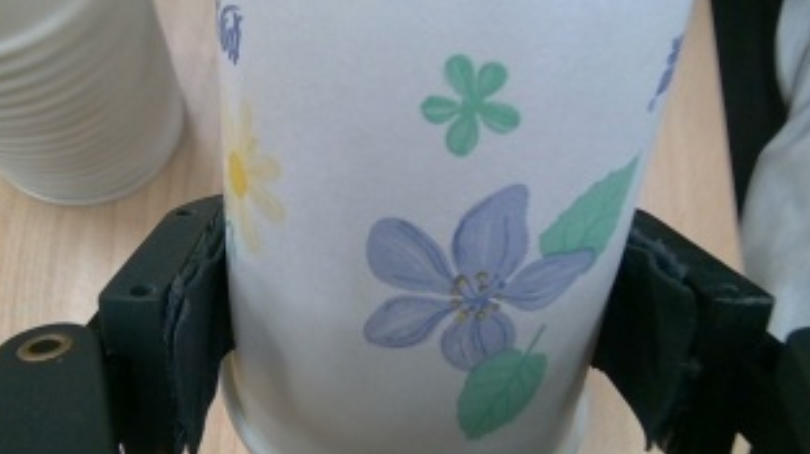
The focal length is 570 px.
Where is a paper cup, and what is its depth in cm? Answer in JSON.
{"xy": [450, 47], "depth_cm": 5.3}
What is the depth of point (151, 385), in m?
0.072
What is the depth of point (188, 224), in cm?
9.1
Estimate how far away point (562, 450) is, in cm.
9.0
